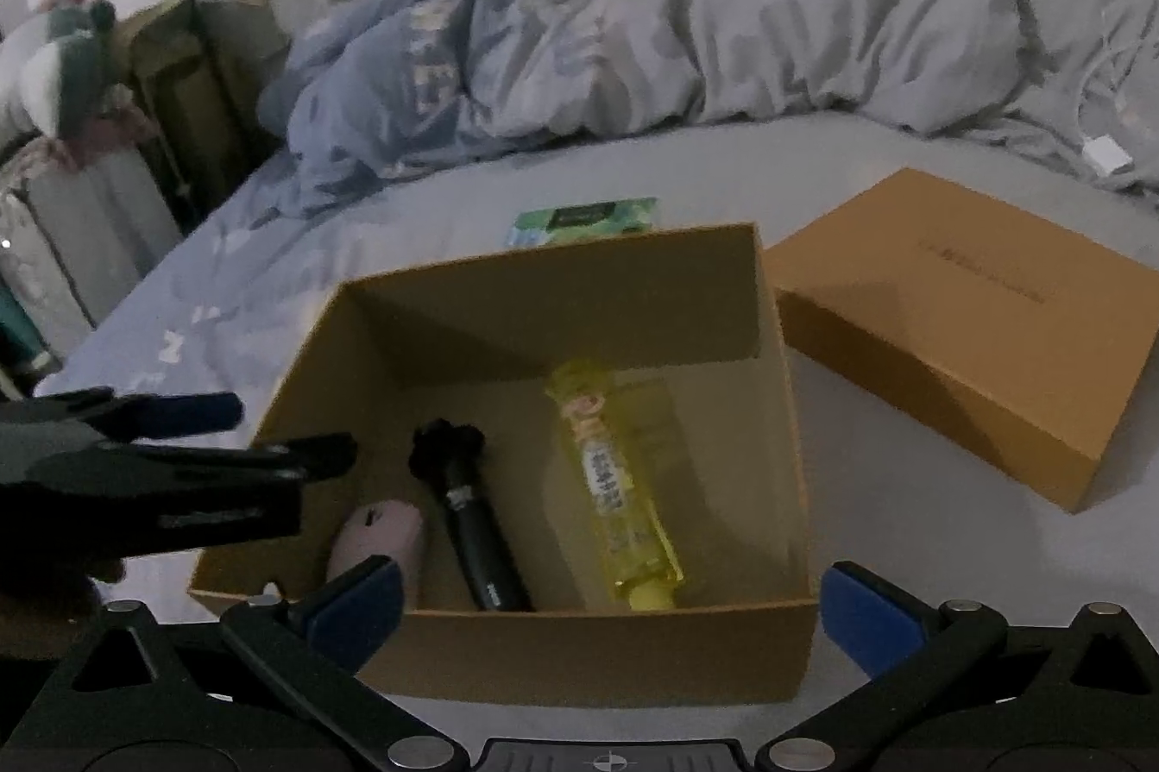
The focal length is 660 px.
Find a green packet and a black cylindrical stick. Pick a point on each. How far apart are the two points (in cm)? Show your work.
Green packet: pixel (584, 219), depth ≈ 55.7 cm
Black cylindrical stick: pixel (469, 511), depth ≈ 38.0 cm
Offset in the image plane ≈ 23.6 cm
Depth offset = 55.7 - 38.0 = 17.7 cm
Total distance = √(offset in the image plane² + depth offset²) = √(23.6² + 17.7²) = 29.5 cm
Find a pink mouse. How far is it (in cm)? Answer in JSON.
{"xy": [379, 535], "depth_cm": 37.9}
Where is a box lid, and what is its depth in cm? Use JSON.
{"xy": [974, 323], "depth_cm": 39.2}
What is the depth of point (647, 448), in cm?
42.6
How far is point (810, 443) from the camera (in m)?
0.411
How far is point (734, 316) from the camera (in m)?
0.439
